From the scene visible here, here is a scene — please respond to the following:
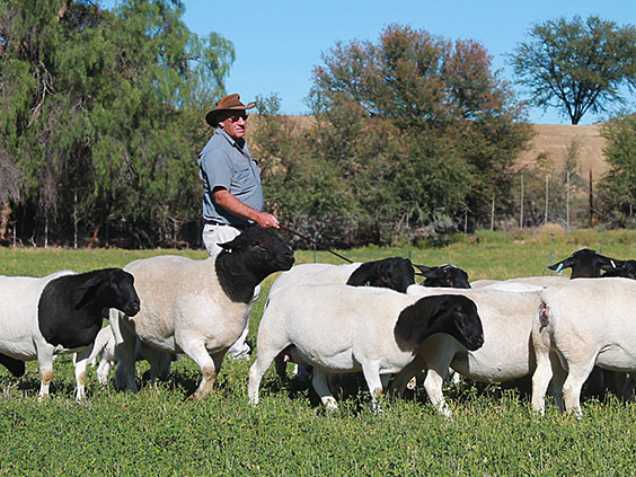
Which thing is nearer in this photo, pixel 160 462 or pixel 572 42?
pixel 160 462

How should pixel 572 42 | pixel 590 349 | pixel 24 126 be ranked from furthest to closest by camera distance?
pixel 572 42, pixel 24 126, pixel 590 349

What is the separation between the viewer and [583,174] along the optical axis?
7696 centimetres

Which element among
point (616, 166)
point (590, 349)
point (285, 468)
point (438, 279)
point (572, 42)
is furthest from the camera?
point (572, 42)

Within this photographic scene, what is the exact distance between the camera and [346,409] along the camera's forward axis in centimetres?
772

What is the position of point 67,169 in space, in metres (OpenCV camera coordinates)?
(-12.17, -3.34, 37.91)

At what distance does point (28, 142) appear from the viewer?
35959 mm

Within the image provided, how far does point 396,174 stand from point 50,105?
19.9 m

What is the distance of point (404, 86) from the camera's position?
5281cm

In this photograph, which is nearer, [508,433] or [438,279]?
[508,433]

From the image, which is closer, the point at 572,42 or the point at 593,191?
the point at 593,191

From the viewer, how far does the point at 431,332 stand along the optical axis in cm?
742

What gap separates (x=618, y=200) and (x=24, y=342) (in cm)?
5267

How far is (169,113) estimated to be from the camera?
39423 millimetres

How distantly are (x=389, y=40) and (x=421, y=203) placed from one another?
49.6ft

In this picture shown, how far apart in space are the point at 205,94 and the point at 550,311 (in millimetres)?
35110

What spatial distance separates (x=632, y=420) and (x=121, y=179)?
3310 centimetres

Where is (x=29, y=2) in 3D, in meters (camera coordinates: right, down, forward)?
(-13.17, -10.77, 35.68)

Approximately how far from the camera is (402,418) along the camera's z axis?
6.74 m

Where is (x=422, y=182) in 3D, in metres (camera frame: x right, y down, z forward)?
(6.16, -3.33, 46.44)

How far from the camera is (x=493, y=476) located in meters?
5.48

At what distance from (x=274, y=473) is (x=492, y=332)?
309cm

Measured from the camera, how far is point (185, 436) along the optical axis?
626 centimetres
